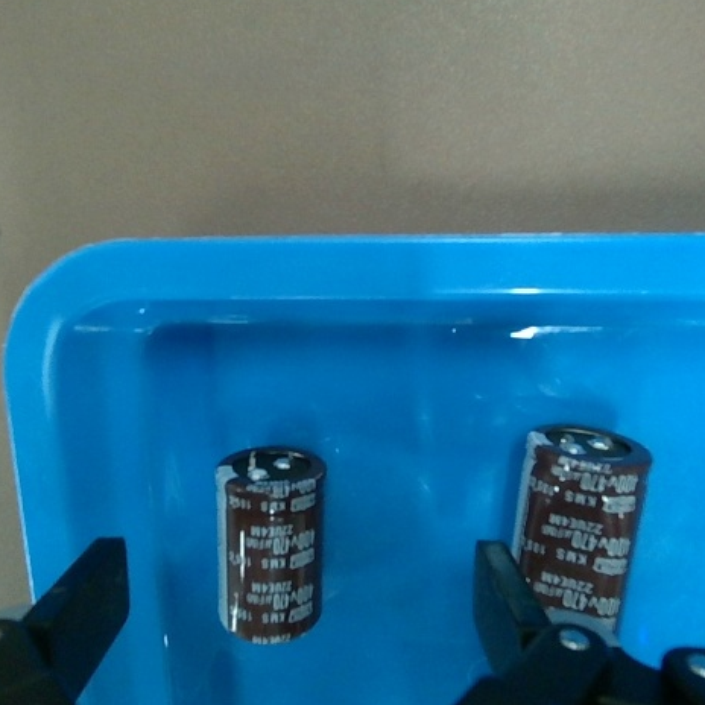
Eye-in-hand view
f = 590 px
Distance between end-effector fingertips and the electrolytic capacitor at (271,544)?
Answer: Roughly 21 millimetres
